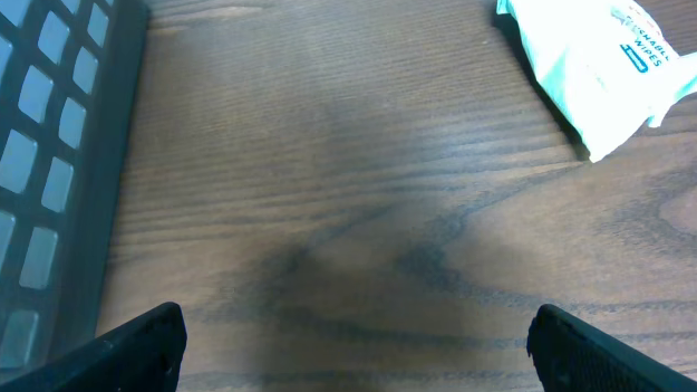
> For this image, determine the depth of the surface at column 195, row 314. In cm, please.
19.4 cm
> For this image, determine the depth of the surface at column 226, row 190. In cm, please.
22.1 cm
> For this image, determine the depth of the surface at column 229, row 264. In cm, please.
20.2 cm
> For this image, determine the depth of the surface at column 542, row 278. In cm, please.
17.3 cm
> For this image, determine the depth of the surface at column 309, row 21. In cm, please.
26.5 cm
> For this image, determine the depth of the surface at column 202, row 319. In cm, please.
19.3 cm
